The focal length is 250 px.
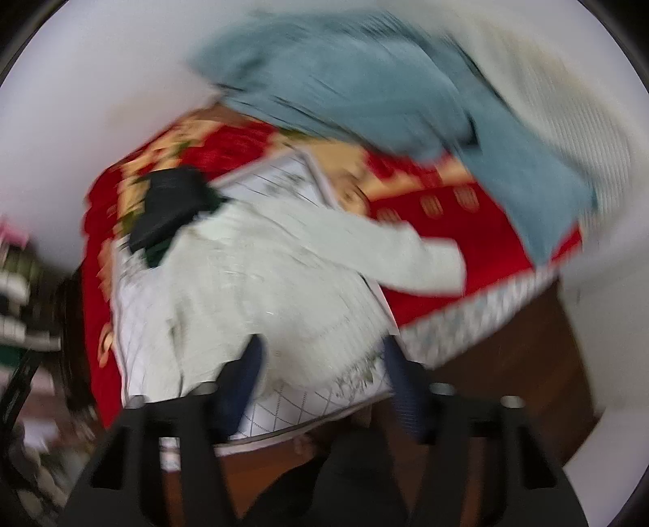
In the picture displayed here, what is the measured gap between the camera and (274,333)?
1.697 feet

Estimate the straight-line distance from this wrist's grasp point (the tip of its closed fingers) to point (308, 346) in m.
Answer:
0.383

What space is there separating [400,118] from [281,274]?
1.591 feet

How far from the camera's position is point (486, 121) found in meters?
0.558

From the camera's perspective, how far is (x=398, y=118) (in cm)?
51.4

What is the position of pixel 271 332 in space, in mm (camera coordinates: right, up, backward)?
(-109, -126, -520)

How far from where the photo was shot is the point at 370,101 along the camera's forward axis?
0.507m

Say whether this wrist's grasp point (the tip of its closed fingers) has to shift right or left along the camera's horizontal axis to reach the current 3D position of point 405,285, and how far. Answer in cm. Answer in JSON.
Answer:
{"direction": "right", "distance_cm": 17.3}

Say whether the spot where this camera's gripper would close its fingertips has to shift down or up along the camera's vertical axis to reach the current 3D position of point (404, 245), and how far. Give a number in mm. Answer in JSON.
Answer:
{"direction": "up", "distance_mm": 99}

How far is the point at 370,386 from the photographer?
474mm

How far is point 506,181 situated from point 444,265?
13.85 inches

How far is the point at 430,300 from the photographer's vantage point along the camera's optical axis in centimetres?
49.6

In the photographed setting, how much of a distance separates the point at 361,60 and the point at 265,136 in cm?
42.1

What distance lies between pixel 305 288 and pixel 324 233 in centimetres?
13.1

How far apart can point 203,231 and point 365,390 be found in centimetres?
55.8

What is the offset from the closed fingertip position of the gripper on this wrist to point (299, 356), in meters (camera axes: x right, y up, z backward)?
(-0.046, -0.133, -0.360)

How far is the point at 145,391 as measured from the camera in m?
0.538

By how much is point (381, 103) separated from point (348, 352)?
58.6cm

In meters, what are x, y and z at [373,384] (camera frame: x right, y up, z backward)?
(0.108, -0.230, -0.475)

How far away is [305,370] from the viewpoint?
478 millimetres

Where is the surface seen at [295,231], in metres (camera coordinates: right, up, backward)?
(-0.062, 0.098, -0.573)

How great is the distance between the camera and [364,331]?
1.598ft
